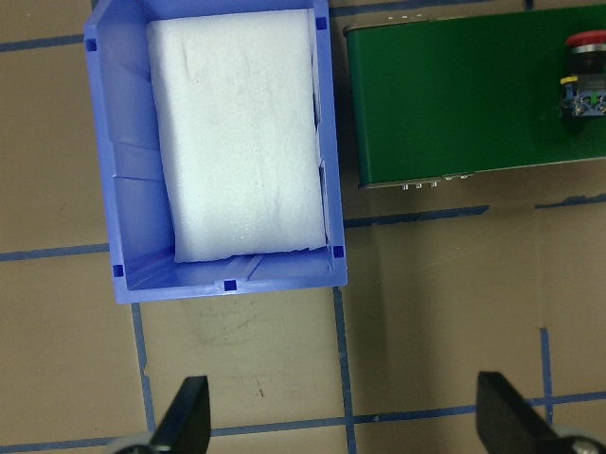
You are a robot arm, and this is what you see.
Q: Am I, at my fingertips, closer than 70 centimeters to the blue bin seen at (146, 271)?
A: yes
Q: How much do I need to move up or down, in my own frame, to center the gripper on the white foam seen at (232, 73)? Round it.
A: Approximately 19 centimeters up.
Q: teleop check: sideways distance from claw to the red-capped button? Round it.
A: From here, 25 centimeters to the right.
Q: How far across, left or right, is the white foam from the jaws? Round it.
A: Approximately 9 centimeters to the left.
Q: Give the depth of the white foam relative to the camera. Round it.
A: About 47 centimeters.
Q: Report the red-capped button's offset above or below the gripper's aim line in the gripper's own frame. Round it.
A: That's 21 centimeters up, gripper frame.
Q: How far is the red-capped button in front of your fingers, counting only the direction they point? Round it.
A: Something like 29 centimeters.
